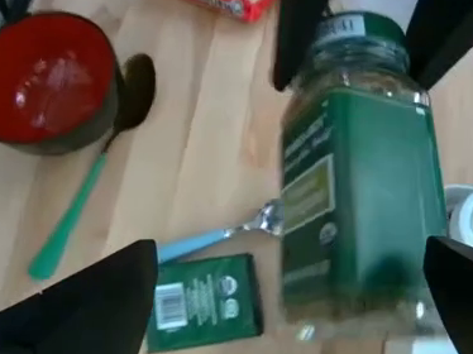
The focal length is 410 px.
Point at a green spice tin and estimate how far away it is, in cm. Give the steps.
Pixel: (201, 301)
Edge pixels: (196, 259), (206, 344)
Apparent size = sqrt((206 - 196)^2 + (344 - 259)^2) = 86 px
Physical size ≈ 5.8 cm
Distance = focal length * physical size / apparent size = 410 * 5.8 / 86 = 27.7 cm
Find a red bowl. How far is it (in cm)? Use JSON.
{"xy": [37, 80], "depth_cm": 33.0}
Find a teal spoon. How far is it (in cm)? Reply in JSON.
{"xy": [67, 224], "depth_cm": 33.0}
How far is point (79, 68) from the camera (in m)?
0.330
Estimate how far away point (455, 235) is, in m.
0.215
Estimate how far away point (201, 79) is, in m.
0.370
